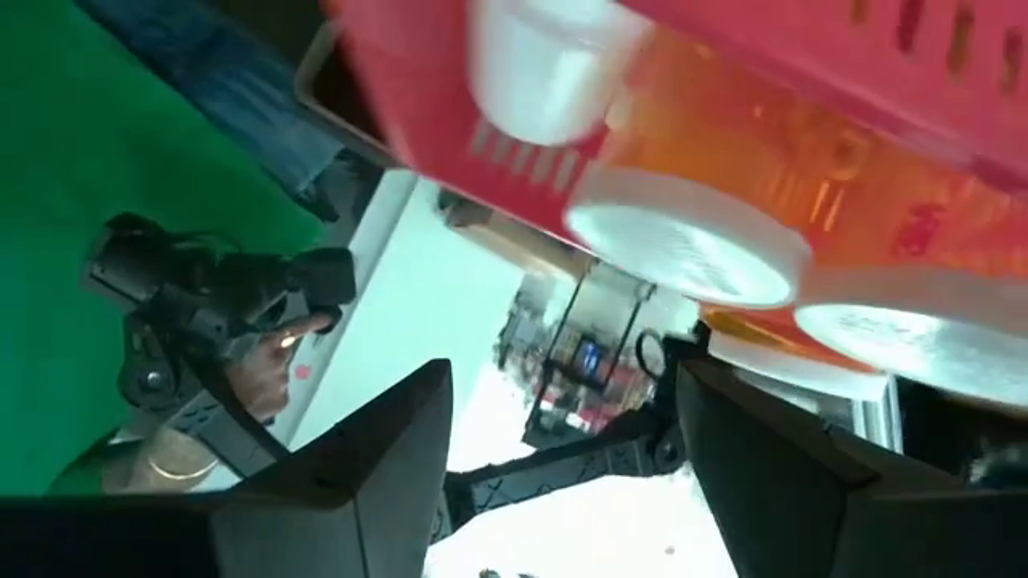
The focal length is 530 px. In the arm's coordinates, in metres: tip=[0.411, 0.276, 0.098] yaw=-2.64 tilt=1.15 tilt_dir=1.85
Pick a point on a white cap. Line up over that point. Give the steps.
White cap: pixel (672, 230)
Going straight down, the gripper lands at: (631, 262)
Gap right in the image ≈ 0.001 m
Gap up in the image ≈ 0.027 m
Image right, in the arm's axes = (cos(yaw), sin(yaw)) = (cos(-2.64), sin(-2.64)) = (-0.877, -0.481)
Image up, in the arm's axes = (-sin(yaw), cos(yaw)) = (0.481, -0.877)
Move = gap right × image right + gap up × image up = 0.001 × (-0.877, -0.481) + 0.027 × (0.481, -0.877) = (0.012, -0.024) m
New position = tip + move = (0.411, 0.276) + (0.012, -0.024) = (0.423, 0.252) m
Distance to move = √(0.012² + (-0.024)²) = 0.027 m
Lined up before moving (within 0.02 m)? 0.027 ≥ 0.02, so no
